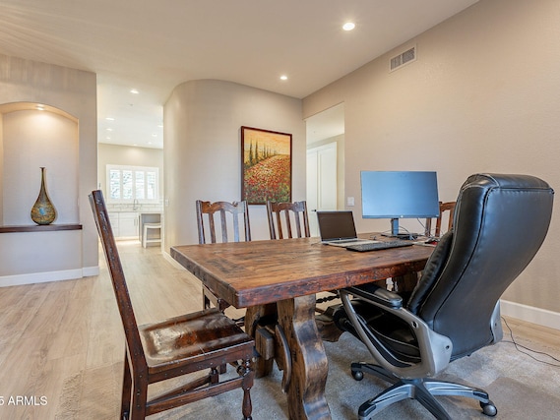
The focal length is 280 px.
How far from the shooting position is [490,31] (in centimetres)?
250

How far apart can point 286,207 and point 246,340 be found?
1533 millimetres

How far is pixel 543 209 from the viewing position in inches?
37.4

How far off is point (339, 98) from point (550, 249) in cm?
320

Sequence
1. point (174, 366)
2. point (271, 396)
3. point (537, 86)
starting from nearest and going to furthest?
point (174, 366) < point (271, 396) < point (537, 86)

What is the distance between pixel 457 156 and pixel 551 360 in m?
1.86

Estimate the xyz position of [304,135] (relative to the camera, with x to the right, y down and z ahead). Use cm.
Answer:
(47, -140, 518)

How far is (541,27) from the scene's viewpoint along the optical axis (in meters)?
2.20

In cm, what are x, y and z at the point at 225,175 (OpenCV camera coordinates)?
(-84, -54, 441)

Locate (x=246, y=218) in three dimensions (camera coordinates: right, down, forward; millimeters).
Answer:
(-278, 75, 2372)

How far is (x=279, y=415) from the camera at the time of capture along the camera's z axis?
1.33 meters

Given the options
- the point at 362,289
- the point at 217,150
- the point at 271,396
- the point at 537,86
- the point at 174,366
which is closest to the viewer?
the point at 174,366

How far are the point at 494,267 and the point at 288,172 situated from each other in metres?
4.06

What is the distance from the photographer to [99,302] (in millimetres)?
2990

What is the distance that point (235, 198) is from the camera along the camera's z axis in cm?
448

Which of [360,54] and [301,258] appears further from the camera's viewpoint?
[360,54]

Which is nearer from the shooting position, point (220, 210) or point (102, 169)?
point (220, 210)

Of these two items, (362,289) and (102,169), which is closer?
(362,289)

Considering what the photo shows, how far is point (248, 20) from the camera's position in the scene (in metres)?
2.91

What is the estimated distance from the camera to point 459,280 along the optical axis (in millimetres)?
899

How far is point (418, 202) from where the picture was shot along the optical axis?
210cm

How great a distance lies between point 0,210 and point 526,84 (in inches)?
240

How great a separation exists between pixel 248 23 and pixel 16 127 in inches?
138
